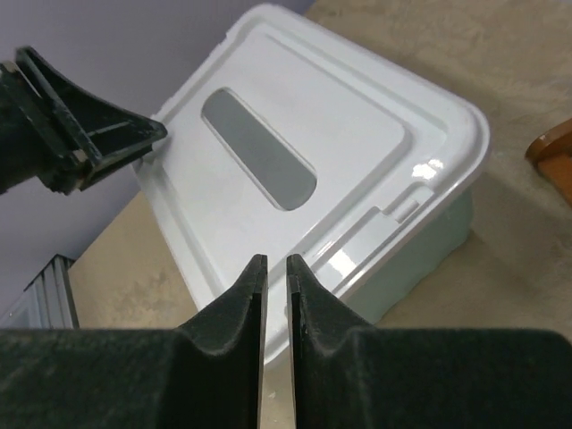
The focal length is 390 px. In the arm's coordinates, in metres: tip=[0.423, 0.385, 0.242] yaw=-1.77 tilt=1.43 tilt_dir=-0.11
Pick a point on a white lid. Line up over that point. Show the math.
White lid: at (380, 147)
Going straight down, the gripper lands at: (423, 353)
Error right in the picture ≈ 0.030 m (as if seen from straight overhead; perspective puts the point's pixel left of the landing spot)
Error up in the picture ≈ 0.090 m
Picture right, in the arm's axes = (cos(yaw), sin(yaw)) = (cos(-1.77), sin(-1.77)) = (-0.198, -0.980)
Picture up, in the arm's axes = (-sin(yaw), cos(yaw)) = (0.980, -0.198)
Move = error right × picture right + error up × picture up = 0.030 × (-0.198, -0.980) + 0.090 × (0.980, -0.198) = (0.082, -0.047) m
New position = tip + move = (0.423, 0.385) + (0.082, -0.047) = (0.505, 0.338) m
Length of the move = √(0.082² + (-0.047)²) = 0.095 m
Lined up before moving (within 0.02 m)? 0.095 ≥ 0.02, so no
